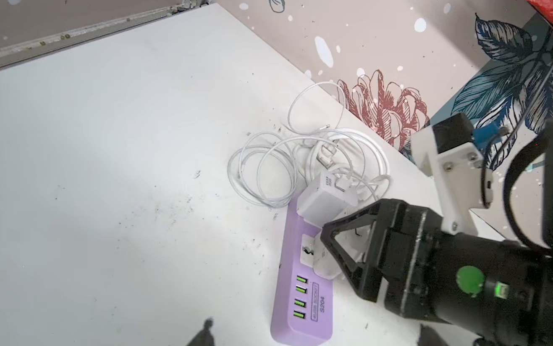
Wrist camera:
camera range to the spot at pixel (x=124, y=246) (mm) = 252
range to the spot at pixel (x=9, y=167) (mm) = 250
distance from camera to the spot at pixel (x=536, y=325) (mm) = 123
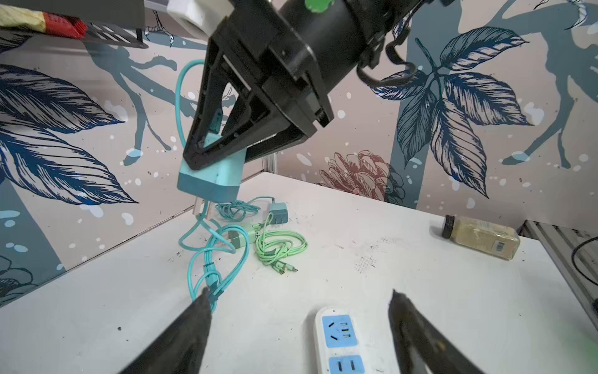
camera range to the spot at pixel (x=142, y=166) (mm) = 468
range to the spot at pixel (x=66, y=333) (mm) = 267
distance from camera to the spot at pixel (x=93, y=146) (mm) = 393
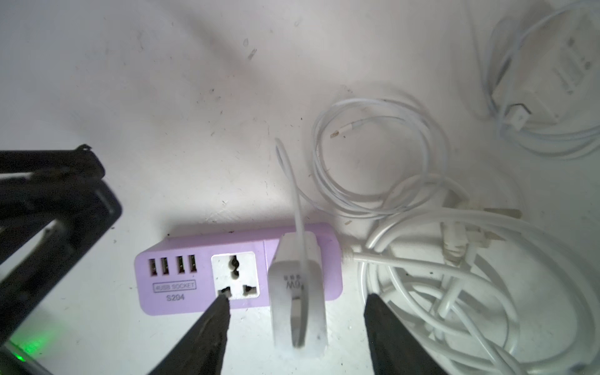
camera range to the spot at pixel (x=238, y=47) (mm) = 179
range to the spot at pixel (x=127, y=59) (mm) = 182
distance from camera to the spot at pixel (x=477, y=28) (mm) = 172
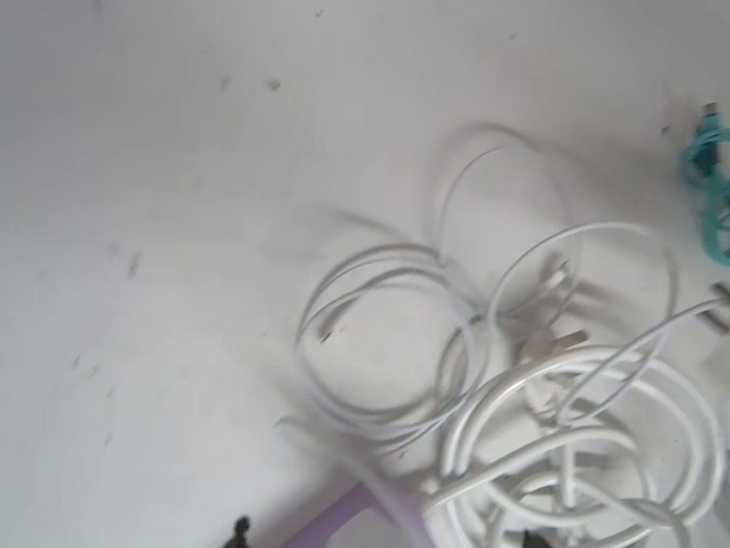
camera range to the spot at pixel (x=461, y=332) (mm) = 283
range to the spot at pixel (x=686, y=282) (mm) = 349
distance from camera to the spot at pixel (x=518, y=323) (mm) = 297
